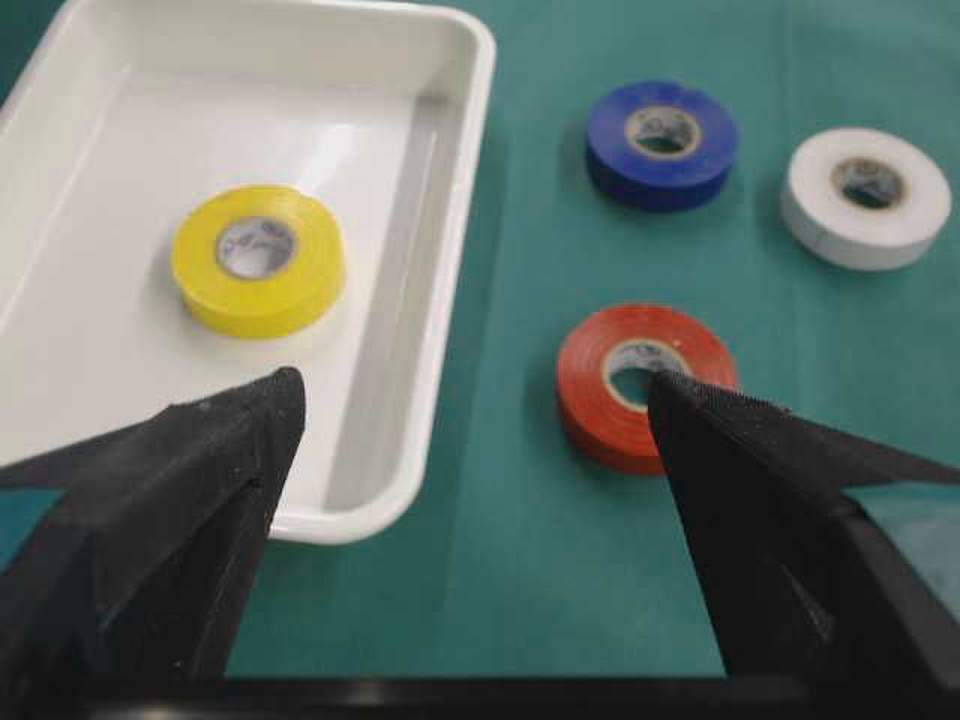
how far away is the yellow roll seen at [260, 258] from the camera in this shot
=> 43.9 centimeters
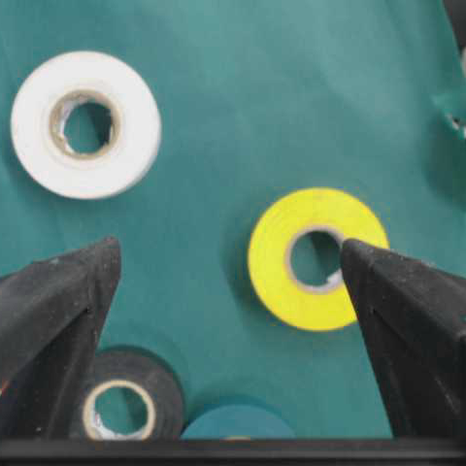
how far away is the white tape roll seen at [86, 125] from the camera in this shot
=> 34.1 centimeters
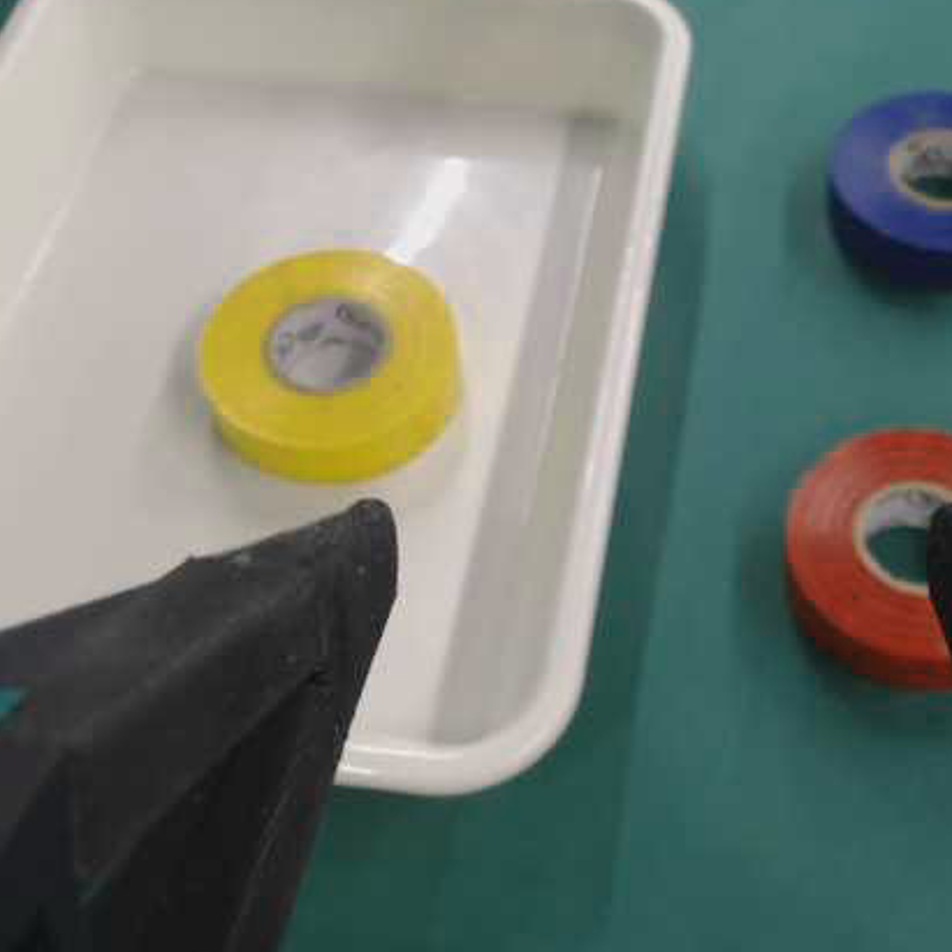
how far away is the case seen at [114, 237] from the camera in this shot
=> 48.5 centimeters
